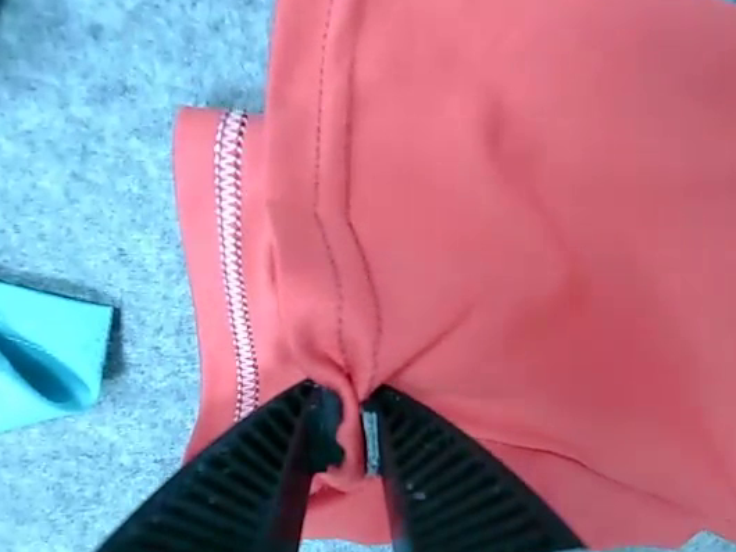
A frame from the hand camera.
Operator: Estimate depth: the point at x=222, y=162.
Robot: Around 14.6 cm.
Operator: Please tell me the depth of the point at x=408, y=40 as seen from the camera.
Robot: Close to 14.0 cm.
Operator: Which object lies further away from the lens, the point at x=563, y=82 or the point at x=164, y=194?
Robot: I think the point at x=164, y=194.
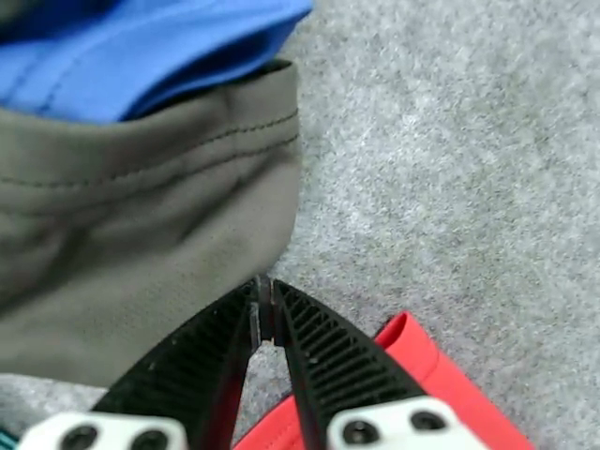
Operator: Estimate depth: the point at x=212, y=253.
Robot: Around 11.9 cm.
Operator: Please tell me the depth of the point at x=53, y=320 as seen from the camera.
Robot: Close to 10.7 cm.
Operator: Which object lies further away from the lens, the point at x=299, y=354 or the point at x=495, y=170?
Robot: I think the point at x=495, y=170.
